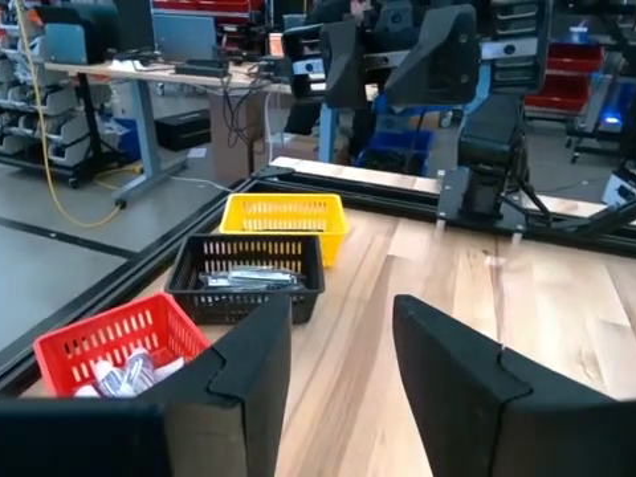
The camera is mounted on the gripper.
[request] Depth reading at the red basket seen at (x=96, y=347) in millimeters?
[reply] Estimated at 366 millimetres.
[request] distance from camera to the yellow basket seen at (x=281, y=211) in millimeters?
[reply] I'd estimate 605 millimetres.
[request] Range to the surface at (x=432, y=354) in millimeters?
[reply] It's about 80 millimetres away.
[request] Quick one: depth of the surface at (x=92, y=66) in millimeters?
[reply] About 2195 millimetres.
